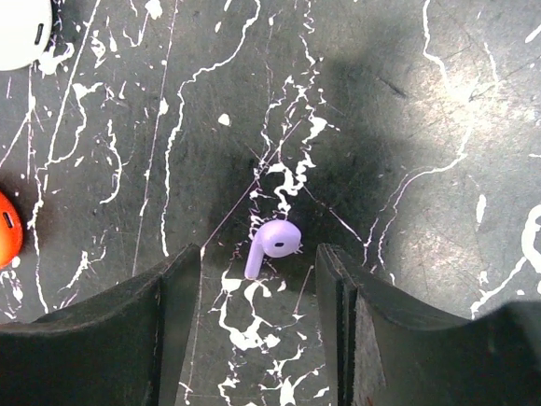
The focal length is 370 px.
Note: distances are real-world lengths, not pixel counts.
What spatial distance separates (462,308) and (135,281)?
0.125 m

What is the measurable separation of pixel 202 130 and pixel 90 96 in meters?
0.053

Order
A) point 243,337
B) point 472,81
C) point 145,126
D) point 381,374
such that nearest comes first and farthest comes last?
point 381,374, point 472,81, point 145,126, point 243,337

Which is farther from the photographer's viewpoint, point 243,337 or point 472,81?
point 243,337

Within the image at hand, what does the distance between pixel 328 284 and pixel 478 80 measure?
0.084 m

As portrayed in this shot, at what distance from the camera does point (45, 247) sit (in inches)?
7.55

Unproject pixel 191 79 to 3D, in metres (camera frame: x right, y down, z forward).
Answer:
(-0.031, -0.048, 0.145)

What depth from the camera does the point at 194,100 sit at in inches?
5.80

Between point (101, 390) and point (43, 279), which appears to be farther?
point (43, 279)

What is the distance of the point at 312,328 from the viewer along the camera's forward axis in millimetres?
166

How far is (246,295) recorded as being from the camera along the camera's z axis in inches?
6.66

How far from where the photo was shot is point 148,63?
148 millimetres

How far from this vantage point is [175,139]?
0.154 m

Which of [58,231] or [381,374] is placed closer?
[381,374]

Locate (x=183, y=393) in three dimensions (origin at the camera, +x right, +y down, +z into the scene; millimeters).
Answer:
(-48, 105, 199)

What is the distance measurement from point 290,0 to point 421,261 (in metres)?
0.109

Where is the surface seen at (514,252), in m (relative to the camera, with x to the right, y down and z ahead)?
(0.091, 0.018, 0.134)

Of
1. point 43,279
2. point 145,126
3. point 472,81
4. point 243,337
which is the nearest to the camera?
point 472,81

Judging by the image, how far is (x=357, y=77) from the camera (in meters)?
0.130

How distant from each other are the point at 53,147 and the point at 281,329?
5.33 inches

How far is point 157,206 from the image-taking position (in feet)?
0.547

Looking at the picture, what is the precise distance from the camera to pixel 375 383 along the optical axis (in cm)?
6.7

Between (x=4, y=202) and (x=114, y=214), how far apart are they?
0.185 ft
